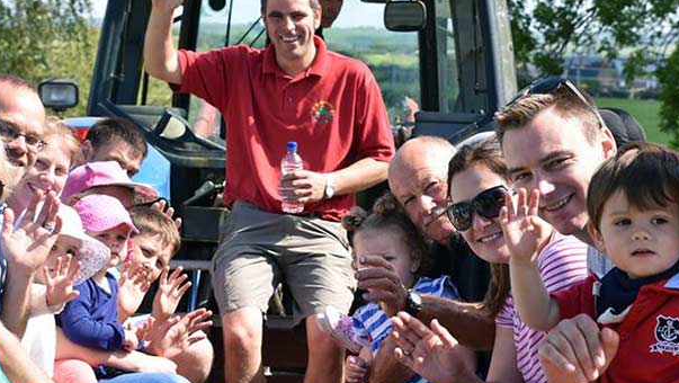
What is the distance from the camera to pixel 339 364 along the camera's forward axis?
5457 millimetres

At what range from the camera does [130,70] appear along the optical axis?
276 inches

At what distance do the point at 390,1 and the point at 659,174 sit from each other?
3.72 meters

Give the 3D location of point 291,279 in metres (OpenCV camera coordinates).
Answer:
(-0.17, 0.31, 5.78)

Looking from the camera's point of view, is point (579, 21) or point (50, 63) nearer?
point (579, 21)

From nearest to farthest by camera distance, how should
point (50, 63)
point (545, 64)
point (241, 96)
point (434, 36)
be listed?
point (241, 96), point (434, 36), point (545, 64), point (50, 63)

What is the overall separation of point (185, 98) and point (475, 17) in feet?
4.89

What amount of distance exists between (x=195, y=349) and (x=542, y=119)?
1688 millimetres

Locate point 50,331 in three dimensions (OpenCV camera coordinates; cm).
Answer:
(-79, 38, 442)

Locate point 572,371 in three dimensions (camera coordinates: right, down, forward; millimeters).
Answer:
(464, 357, 3228)

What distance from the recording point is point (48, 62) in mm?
23098

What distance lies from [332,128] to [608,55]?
11.9 m

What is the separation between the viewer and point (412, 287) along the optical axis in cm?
487

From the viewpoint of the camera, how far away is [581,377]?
3.24 m

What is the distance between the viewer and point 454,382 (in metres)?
4.23

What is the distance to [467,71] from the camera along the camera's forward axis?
22.7 feet

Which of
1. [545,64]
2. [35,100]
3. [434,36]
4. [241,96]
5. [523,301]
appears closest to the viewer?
[523,301]

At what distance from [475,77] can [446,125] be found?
46 cm

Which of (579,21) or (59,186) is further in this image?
(579,21)

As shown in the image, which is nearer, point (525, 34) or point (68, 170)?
point (68, 170)

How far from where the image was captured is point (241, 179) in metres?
5.91

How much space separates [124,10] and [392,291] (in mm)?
3040

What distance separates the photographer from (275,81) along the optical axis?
19.8ft
